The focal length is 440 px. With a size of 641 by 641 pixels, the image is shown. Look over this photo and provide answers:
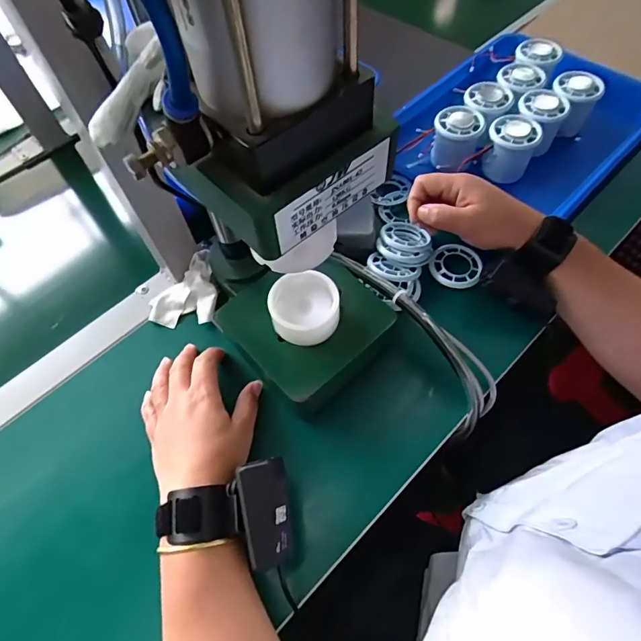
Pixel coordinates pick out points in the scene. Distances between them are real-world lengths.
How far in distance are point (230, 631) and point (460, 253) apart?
0.403 meters

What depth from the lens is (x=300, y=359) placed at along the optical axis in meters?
0.387

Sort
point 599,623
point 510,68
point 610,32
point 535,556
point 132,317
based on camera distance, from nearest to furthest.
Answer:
1. point 599,623
2. point 535,556
3. point 132,317
4. point 510,68
5. point 610,32

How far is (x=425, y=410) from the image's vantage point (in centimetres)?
44.8

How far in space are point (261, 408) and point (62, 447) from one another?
189 millimetres

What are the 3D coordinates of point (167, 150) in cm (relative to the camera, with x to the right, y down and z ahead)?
(-7.0, -7.8, 20.2)

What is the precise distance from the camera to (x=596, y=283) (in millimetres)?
419

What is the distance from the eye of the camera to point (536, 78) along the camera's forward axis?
0.571 meters

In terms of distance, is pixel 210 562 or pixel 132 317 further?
pixel 132 317

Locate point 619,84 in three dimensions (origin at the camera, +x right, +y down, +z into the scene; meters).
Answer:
(0.398, -0.313, 0.588)

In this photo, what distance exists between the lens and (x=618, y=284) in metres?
0.418

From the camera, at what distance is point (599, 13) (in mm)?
987

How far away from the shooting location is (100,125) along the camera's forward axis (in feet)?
0.783

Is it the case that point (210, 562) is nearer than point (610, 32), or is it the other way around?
point (210, 562)

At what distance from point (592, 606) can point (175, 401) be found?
1.002 ft

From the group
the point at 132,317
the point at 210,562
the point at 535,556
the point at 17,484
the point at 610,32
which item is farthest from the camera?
the point at 610,32

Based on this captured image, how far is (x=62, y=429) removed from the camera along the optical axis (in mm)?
417

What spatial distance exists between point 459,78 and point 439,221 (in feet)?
1.131

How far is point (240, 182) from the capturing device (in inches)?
8.38

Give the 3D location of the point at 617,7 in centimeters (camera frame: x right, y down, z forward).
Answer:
(66.1, -69.6, 98.3)

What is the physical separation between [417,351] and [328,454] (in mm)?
137

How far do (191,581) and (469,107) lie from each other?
0.574 m

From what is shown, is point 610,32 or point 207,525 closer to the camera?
point 207,525
